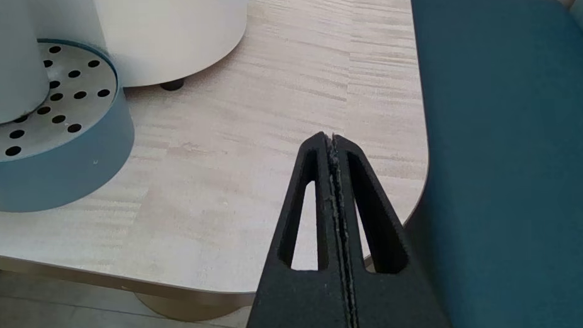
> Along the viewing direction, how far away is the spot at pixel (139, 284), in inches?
9.5 in
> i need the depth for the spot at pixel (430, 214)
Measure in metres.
0.660 m
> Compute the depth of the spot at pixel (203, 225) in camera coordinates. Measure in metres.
0.263 m
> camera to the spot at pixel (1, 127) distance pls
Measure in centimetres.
24.2 cm
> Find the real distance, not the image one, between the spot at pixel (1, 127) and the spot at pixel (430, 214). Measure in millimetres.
589 mm
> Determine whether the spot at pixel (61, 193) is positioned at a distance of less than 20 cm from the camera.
no
